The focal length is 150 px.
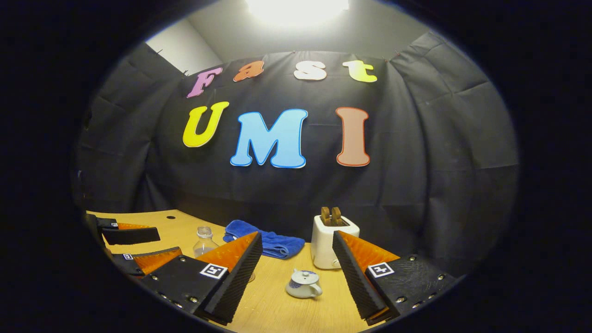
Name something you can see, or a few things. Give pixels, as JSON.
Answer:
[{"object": "lidded teapot", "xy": [303, 284]}]

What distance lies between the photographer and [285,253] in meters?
0.400

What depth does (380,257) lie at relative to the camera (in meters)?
0.078

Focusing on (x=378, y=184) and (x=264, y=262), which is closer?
(x=264, y=262)

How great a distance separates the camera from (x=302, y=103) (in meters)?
0.643

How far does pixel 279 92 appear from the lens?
666 millimetres

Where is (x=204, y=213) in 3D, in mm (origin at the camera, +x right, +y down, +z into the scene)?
(-483, 259, 648)

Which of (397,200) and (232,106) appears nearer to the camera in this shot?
(397,200)

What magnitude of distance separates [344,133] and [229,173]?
0.552m

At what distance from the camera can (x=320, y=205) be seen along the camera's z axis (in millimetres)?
585

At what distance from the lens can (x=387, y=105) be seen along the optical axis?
596mm

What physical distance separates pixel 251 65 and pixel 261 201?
98.8cm

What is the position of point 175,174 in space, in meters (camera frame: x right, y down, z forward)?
(-0.690, 0.024, 0.643)

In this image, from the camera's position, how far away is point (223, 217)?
633 millimetres

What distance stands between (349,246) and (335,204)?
0.498 m

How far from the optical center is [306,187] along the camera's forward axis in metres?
0.593

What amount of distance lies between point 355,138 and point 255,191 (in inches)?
20.13
